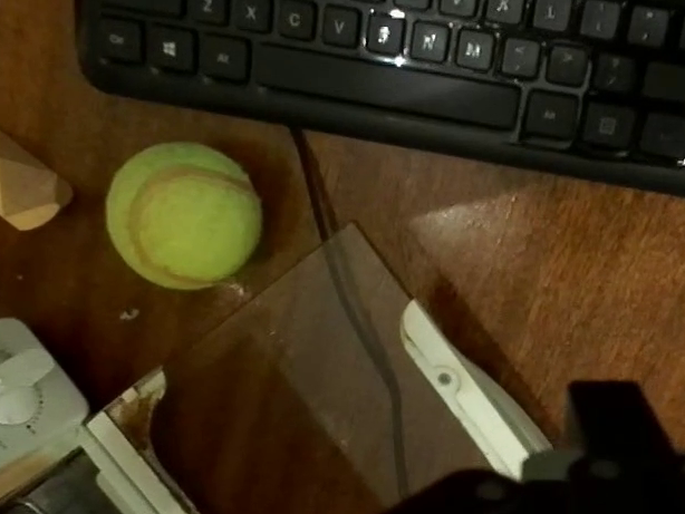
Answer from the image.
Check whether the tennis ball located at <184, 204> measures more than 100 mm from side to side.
No.
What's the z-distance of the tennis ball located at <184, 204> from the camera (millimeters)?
330
